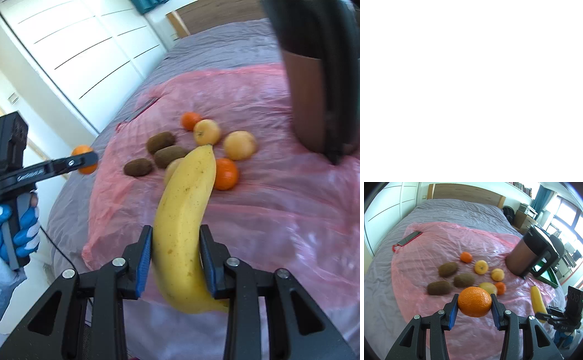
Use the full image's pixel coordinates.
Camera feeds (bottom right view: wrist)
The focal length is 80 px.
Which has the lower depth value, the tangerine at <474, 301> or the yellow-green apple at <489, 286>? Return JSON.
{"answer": "tangerine"}
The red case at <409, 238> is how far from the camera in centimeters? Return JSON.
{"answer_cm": 34.0}
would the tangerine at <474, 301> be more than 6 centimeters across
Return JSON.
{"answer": false}
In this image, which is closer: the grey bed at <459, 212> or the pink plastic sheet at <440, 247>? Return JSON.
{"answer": "pink plastic sheet"}
